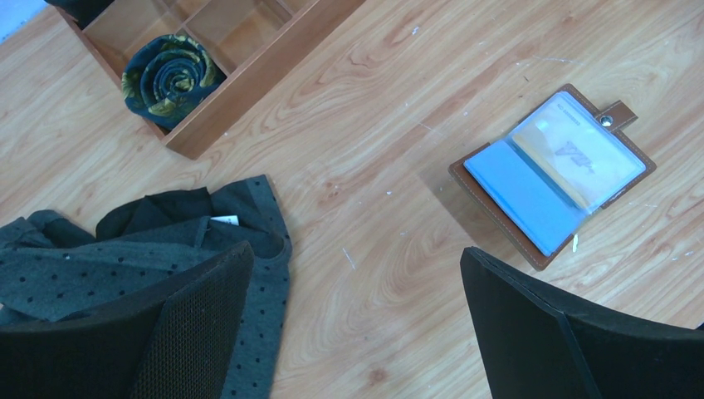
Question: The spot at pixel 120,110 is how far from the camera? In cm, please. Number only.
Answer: 40.5

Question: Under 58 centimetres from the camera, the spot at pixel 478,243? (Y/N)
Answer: Y.

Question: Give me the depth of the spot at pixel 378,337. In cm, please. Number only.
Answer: 31.5

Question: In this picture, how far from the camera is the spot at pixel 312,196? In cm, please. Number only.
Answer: 34.9

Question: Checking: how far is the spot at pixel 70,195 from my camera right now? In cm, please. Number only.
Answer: 39.5

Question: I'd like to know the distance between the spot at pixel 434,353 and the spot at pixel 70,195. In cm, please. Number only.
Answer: 42.0

